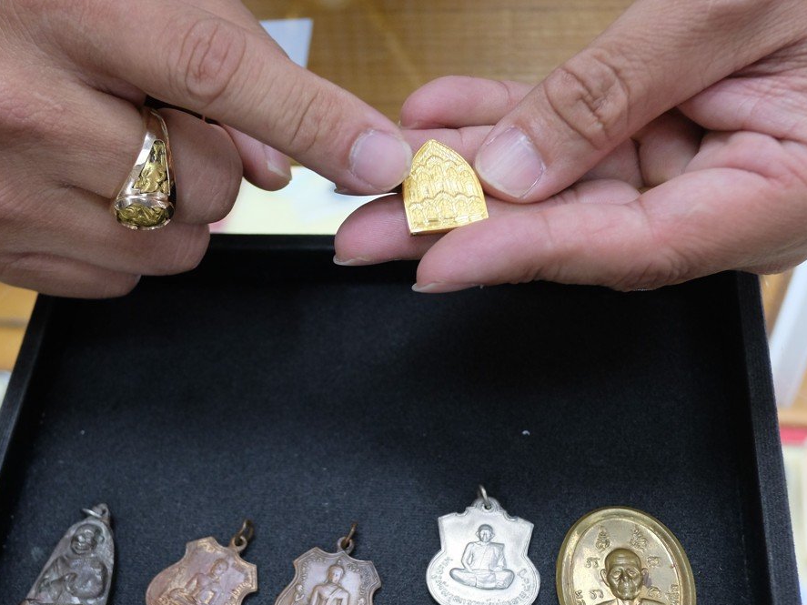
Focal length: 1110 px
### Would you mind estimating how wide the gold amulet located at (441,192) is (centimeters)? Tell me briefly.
The gold amulet located at (441,192): about 1.5 cm.

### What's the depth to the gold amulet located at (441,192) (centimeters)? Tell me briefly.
Roughly 21.0 cm.

